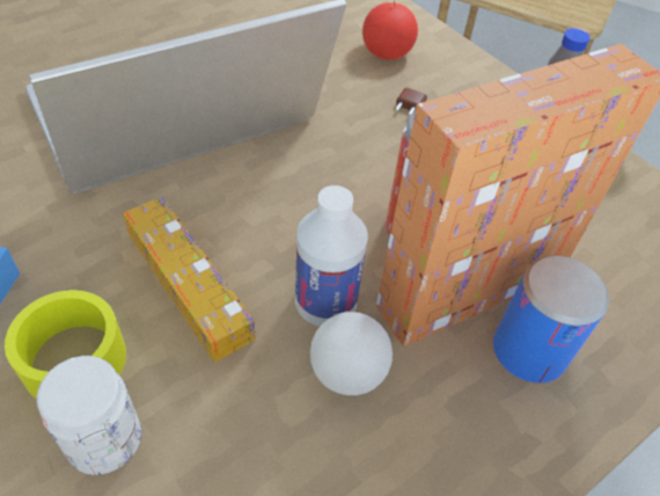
Tell me whether the bottle at x=329, y=257 is closer to the camera than pixel x=82, y=187. -> Yes.
The box at x=190, y=279 and pixel x=82, y=187: distance in cm? -> Roughly 20.7 cm.
For the log: distance between the bottle at x=329, y=257 and the plug at x=410, y=100 in cm? -> Roughly 38.2 cm.
what is distance of the box at x=190, y=279 to the camera
Give it in cm. -> Roughly 61.8 cm.
Find the distance between the plug at x=410, y=100 and the camera. Give it in cm. -> Roughly 85.5 cm.
What's the distance from my viewpoint to pixel x=493, y=294 in cm? -> Roughly 63.9 cm.
